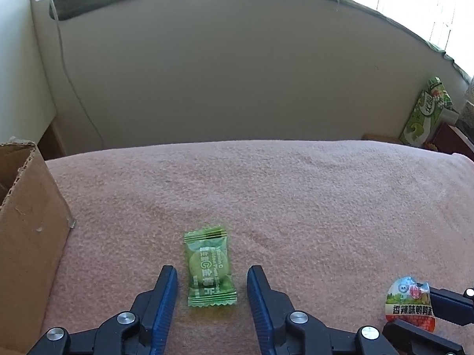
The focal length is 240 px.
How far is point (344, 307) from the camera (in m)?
0.117
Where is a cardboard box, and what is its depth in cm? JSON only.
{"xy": [28, 230], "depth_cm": 9.3}
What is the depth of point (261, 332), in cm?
7.8
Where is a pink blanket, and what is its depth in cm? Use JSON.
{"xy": [335, 221], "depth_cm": 15.6}
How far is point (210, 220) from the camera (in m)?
0.152
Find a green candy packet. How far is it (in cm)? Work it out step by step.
Location: (211, 286)
Endpoints: (188, 268), (229, 265)
Size in pixels = √((229 − 188)² + (268 − 265)²) = 41 px
True size ≈ 2.1 cm
Depth = focal length × true size ÷ size in pixels = 240 × 2.1 ÷ 41 = 12.3 cm
